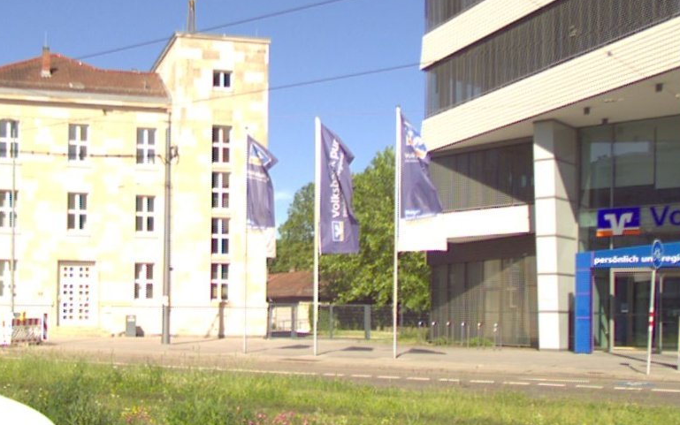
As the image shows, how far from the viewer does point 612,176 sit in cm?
3530

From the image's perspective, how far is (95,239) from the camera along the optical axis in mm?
44655

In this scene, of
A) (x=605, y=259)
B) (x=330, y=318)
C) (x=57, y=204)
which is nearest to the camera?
(x=605, y=259)

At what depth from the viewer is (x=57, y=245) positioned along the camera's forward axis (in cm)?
4387

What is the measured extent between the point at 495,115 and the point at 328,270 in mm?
36116

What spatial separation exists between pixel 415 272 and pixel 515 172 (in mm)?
37148

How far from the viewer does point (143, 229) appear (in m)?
45.9

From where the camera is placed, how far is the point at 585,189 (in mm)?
35998

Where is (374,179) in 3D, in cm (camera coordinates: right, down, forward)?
(255, -255, 7568)

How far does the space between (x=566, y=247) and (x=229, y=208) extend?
59.7 ft

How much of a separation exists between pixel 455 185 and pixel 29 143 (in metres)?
21.2

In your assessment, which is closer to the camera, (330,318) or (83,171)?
(83,171)

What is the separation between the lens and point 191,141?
45.7m

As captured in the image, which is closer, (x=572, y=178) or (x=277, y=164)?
(x=277, y=164)

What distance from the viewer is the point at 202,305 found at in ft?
147

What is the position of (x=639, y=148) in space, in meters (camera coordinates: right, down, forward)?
(10.57, -2.11, 35.19)

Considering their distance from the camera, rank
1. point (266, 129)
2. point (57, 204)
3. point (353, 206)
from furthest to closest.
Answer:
point (266, 129) → point (57, 204) → point (353, 206)

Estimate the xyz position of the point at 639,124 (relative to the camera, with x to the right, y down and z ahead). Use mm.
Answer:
(10596, -2999, 35388)

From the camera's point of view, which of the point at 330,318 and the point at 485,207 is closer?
the point at 485,207

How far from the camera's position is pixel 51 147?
1746 inches

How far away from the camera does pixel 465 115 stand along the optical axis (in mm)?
37681

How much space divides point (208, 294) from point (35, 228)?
9.51 metres

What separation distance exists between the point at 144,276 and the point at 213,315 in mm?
4307
